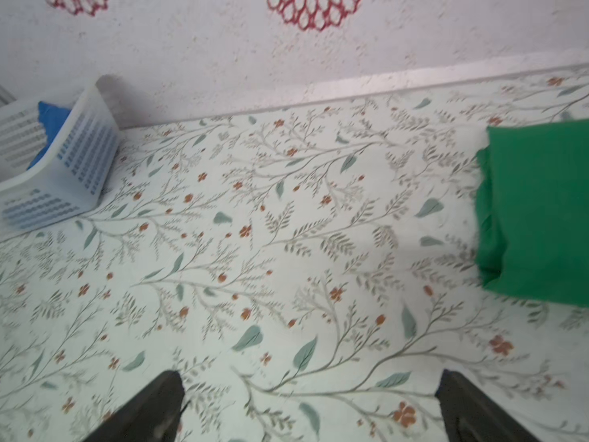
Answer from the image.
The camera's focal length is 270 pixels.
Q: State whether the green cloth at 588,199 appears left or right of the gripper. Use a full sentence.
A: Relative to my fingers, the green cloth at 588,199 is on my right.
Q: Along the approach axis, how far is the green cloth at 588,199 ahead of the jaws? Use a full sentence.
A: Projected onto the approach axis, the distance from the fingertips to the green cloth at 588,199 comes to 0.131 m.
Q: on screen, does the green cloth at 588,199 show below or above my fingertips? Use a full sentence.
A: In the 2D image, the green cloth at 588,199 is above the fingertips.
